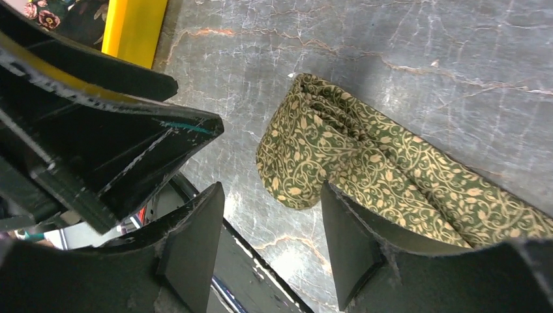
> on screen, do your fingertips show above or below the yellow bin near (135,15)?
below
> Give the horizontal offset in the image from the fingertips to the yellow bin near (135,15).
14.6cm to the left
